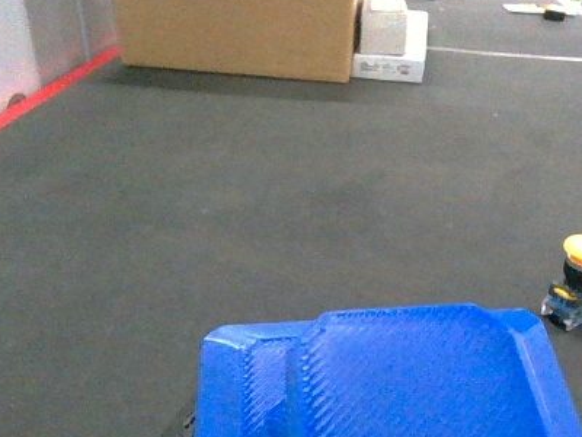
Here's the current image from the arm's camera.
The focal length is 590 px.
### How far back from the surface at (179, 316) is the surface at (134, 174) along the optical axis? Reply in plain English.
The surface at (134, 174) sits 26.3 centimeters further back.

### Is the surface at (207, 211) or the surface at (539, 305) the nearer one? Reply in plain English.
The surface at (539, 305) sits closer.

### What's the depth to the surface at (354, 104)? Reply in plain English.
I'd estimate 105.0 centimeters.

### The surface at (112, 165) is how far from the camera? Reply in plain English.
The depth is 80.0 centimeters.

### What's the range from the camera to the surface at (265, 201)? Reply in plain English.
It's about 71.0 centimeters away.

